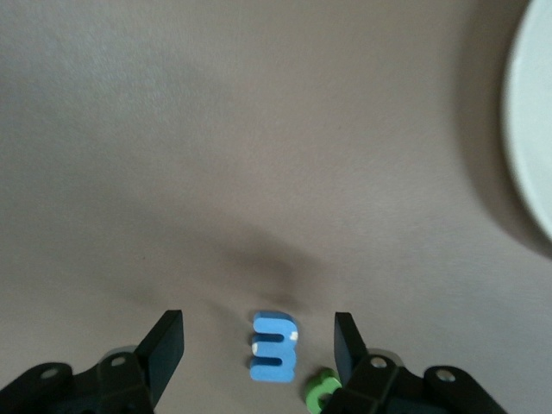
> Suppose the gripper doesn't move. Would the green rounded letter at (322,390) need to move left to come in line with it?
Yes.
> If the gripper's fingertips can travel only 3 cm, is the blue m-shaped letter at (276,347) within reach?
Yes.
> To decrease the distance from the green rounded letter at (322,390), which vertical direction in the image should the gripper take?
down
